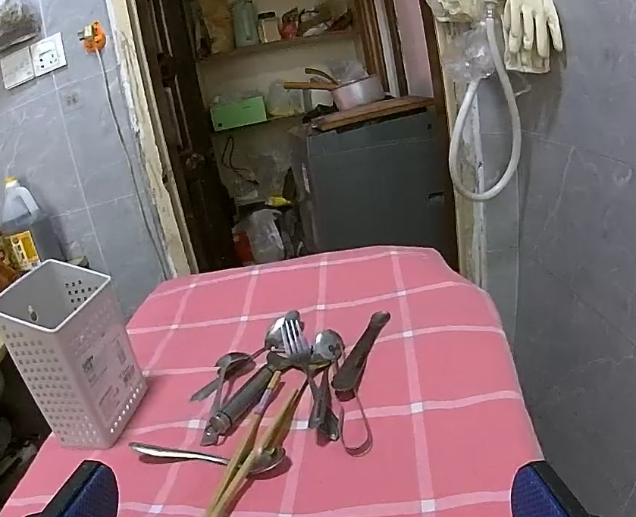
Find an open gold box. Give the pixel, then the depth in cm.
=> not in view
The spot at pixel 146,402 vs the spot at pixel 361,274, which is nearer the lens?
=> spot at pixel 146,402
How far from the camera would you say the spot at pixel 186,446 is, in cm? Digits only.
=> 45.2
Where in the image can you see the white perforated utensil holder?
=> 68,347
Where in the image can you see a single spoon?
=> 200,456
